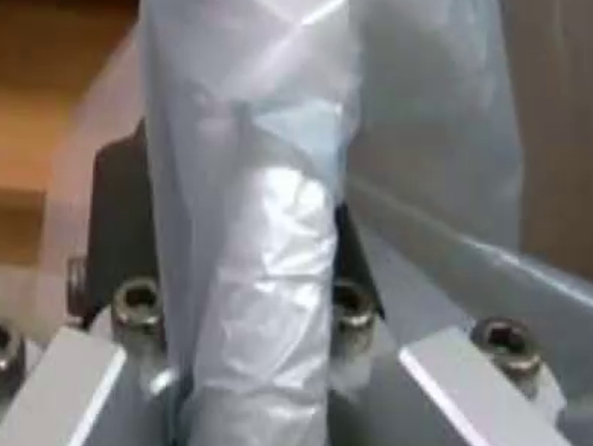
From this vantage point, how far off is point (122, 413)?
Roughly 8.9 centimetres from the viewpoint.
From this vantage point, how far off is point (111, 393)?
Roughly 8.5 centimetres from the viewpoint.
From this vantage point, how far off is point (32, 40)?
Roughly 57.8 centimetres from the viewpoint.
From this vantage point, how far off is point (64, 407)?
Roughly 8.1 centimetres from the viewpoint.
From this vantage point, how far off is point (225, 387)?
Roughly 9.5 centimetres from the viewpoint.
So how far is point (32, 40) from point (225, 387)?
I get 54.0 centimetres.
